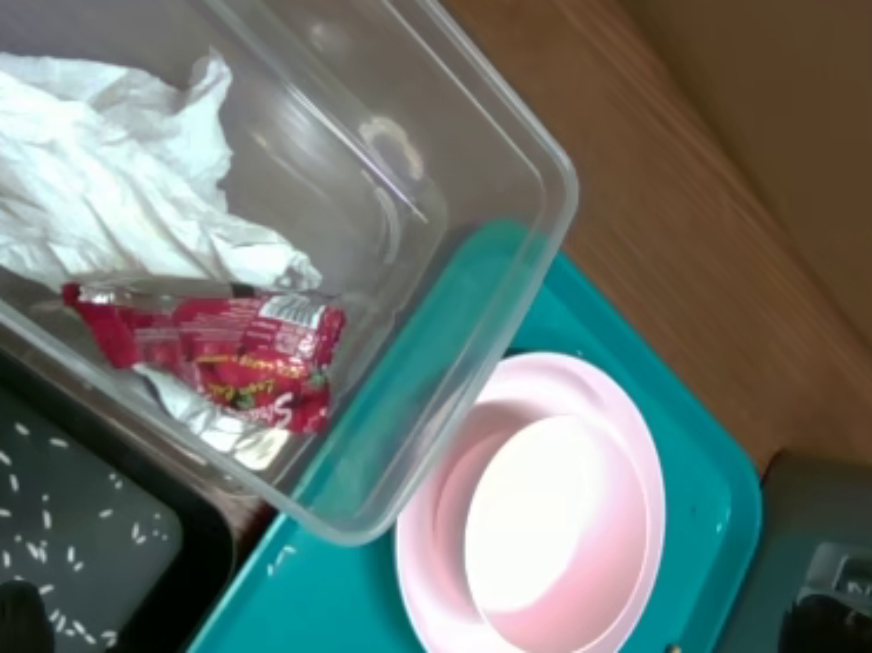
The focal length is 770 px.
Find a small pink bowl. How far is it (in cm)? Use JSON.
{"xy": [553, 532], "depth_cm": 43.6}
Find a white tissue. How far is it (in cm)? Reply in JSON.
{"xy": [64, 156], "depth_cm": 27.0}
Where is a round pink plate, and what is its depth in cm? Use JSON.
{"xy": [544, 386], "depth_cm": 42.5}
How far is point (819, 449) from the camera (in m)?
0.588
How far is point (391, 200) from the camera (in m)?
0.389
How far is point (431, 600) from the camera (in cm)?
38.8
